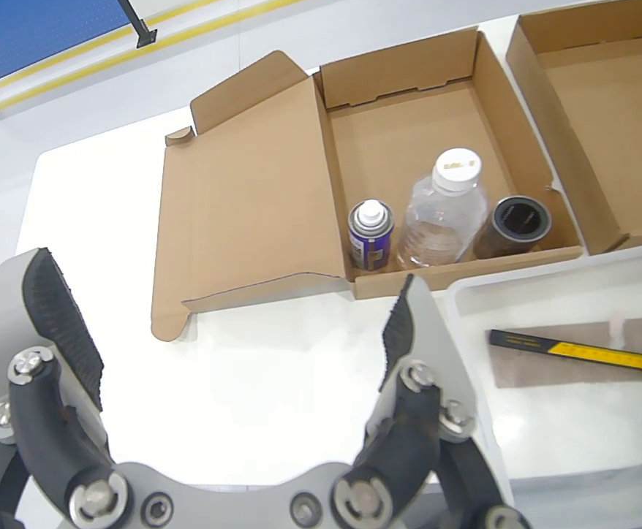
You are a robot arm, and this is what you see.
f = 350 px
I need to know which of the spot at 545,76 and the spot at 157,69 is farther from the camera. The spot at 157,69.
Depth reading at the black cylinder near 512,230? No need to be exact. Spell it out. Thirty-nine centimetres.
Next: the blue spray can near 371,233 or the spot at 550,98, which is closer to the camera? The blue spray can near 371,233.
